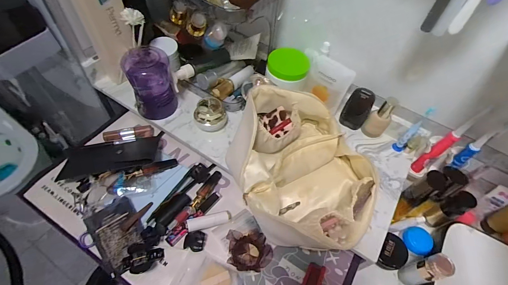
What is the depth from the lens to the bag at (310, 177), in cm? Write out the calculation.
Opposite edges: (301, 91), (301, 247)
Actual size across the view: about 30.1 cm
Size in pixels = 247 - 91 = 156 px
Focal length: about 270 px
Distance from the camera = focal length * actual size / size in pixels = 270 * 30.1 / 156 = 52.1 cm
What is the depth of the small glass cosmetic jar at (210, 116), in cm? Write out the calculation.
Opposite edges: (210, 97), (210, 132)
Actual size across the view: about 7.7 cm
Size in pixels = 132 - 97 = 35 px
Distance from the camera = focal length * actual size / size in pixels = 270 * 7.7 / 35 = 59.4 cm
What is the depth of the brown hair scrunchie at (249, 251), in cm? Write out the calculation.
Opposite edges: (228, 251), (273, 251)
Actual size across the view: about 8.0 cm
Size in pixels = 273 - 228 = 45 px
Distance from the camera = focal length * actual size / size in pixels = 270 * 8.0 / 45 = 48.0 cm
